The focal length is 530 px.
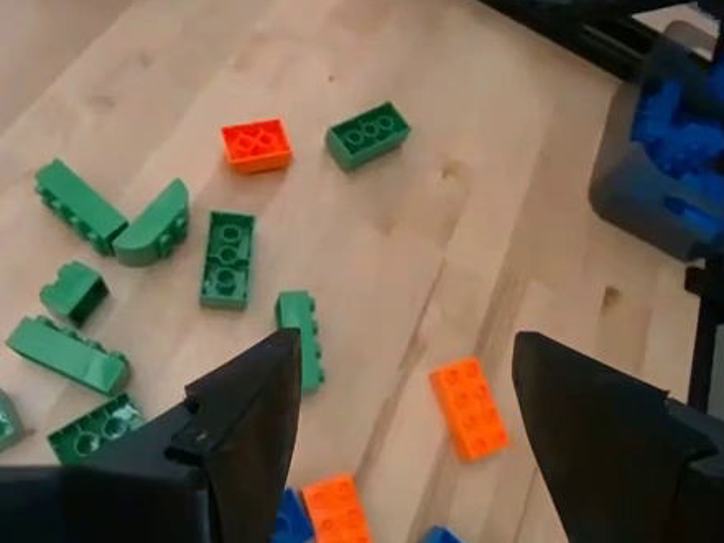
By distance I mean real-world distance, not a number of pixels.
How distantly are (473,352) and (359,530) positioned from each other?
154 mm

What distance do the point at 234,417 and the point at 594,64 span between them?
624mm

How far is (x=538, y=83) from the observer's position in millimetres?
542

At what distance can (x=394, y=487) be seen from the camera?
0.354 m

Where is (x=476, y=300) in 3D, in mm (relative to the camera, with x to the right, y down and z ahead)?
(91, 23, 425)

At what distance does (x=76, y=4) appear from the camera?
17.18 inches

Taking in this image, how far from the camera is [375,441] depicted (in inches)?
14.29

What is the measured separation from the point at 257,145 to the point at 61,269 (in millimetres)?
162

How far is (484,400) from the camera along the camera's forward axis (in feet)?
1.218

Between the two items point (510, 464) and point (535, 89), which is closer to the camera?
point (510, 464)

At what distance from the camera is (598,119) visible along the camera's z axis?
1.787 feet

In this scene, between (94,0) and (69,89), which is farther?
(94,0)

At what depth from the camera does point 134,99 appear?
41.7 cm

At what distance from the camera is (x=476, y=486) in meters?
0.368

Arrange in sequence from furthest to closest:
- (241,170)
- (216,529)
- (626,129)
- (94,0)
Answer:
(626,129) > (94,0) > (241,170) > (216,529)

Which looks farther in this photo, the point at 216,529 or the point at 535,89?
the point at 535,89

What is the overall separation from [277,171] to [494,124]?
0.218m

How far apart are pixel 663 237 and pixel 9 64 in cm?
56.0

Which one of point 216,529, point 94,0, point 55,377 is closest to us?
point 216,529

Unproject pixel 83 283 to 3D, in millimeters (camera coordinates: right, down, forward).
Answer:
(-171, 8, 324)

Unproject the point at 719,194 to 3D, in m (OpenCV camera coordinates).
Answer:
(0.334, -0.071, 0.494)

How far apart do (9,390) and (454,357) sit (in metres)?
0.295

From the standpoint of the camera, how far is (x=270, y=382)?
0.263ft
